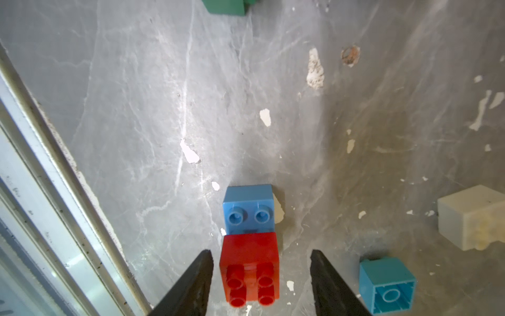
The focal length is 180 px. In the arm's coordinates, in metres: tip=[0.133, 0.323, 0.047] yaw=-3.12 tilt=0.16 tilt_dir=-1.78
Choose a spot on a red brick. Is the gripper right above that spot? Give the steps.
Red brick: pixel (250, 262)
Going straight down, the gripper lands at: (258, 252)
Error right in the picture ≈ -0.005 m
Error up in the picture ≈ -0.003 m
Picture right, in the arm's axes = (cos(yaw), sin(yaw)) = (cos(-3.12), sin(-3.12)) = (-1.000, -0.022)
Picture up, in the arm's axes = (-sin(yaw), cos(yaw)) = (0.022, -1.000)
Move = error right × picture right + error up × picture up = -0.005 × (-1.000, -0.022) + (-0.003) × (0.022, -1.000) = (0.005, 0.003) m
Target = tip + move = (0.133, 0.323) + (0.005, 0.003) = (0.138, 0.326) m
Length of the move = √(0.005² + 0.003²) = 0.006 m
Lined up (within 0.02 m)? 0.006 < 0.02, so yes
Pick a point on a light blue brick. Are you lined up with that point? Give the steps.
Light blue brick: pixel (247, 211)
Going straight down, the gripper lands at: (258, 252)
Error right in the picture ≈ -0.007 m
Error up in the picture ≈ 0.014 m
Picture right, in the arm's axes = (cos(yaw), sin(yaw)) = (cos(-3.12), sin(-3.12)) = (-1.000, -0.022)
Picture up, in the arm's axes = (-sin(yaw), cos(yaw)) = (0.022, -1.000)
Move = error right × picture right + error up × picture up = -0.007 × (-1.000, -0.022) + 0.014 × (0.022, -1.000) = (0.007, -0.014) m
Target = tip + move = (0.133, 0.323) + (0.007, -0.014) = (0.140, 0.309) m
Length of the move = √(0.007² + (-0.014)²) = 0.016 m
Lined up (within 0.02 m)? 0.016 < 0.02, so yes
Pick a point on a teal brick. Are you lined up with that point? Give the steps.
Teal brick: pixel (388, 285)
Going straight down, the gripper lands at: (258, 252)
Error right in the picture ≈ 0.098 m
Error up in the picture ≈ -0.046 m
Picture right, in the arm's axes = (cos(yaw), sin(yaw)) = (cos(-3.12), sin(-3.12)) = (-1.000, -0.022)
Picture up, in the arm's axes = (-sin(yaw), cos(yaw)) = (0.022, -1.000)
Move = error right × picture right + error up × picture up = 0.098 × (-1.000, -0.022) + (-0.046) × (0.022, -1.000) = (-0.099, 0.044) m
Target = tip + move = (0.133, 0.323) + (-0.099, 0.044) = (0.034, 0.367) m
Length of the move = √((-0.099)² + 0.044²) = 0.108 m
Lined up (within 0.02 m)? 0.108 ≥ 0.02, so no
